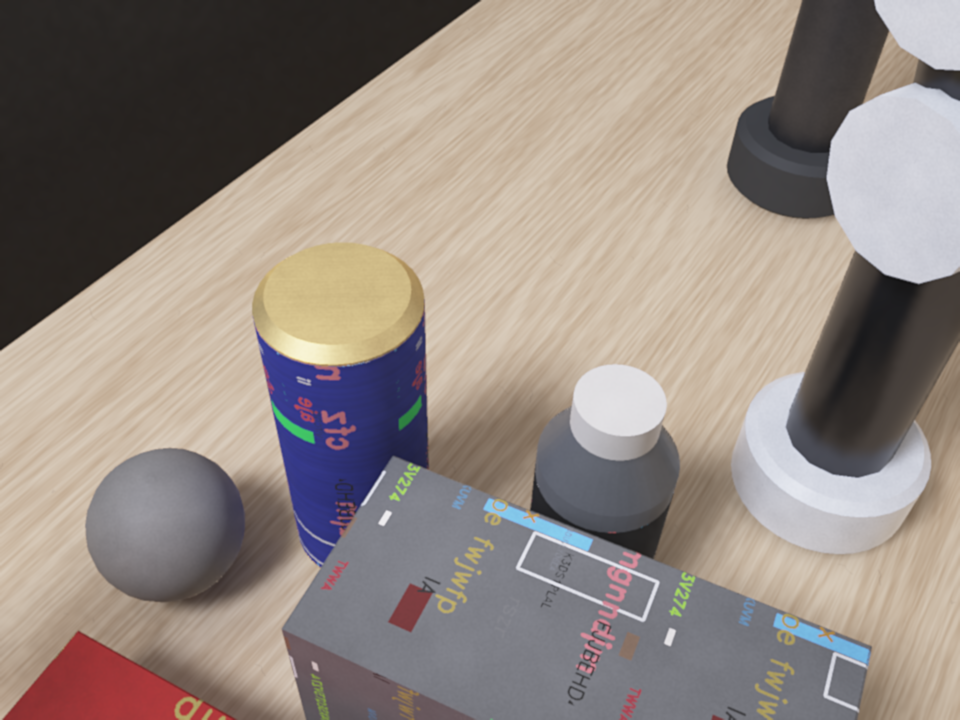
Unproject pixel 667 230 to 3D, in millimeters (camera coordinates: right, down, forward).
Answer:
(101, -70, 530)

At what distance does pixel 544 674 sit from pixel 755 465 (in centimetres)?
16.4

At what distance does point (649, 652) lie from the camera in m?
0.27

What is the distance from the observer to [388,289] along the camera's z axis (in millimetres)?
303

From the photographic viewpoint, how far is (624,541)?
0.34m

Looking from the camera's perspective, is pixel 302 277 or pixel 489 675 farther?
pixel 302 277

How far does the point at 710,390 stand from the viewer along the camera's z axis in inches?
17.92

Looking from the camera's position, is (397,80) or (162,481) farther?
(397,80)

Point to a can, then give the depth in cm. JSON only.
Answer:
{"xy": [342, 378], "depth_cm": 29.2}

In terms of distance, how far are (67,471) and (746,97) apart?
0.45 meters

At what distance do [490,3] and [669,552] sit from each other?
0.44 metres

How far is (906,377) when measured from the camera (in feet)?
1.11

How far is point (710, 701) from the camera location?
0.26m

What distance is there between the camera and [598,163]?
568 mm

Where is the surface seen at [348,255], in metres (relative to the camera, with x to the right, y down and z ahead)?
(-0.042, -0.033, 0.313)

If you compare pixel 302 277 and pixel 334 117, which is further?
pixel 334 117

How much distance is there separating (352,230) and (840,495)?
0.919 feet

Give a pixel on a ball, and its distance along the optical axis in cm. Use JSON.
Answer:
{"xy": [165, 525], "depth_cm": 34.1}

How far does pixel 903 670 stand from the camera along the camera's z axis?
36.6cm
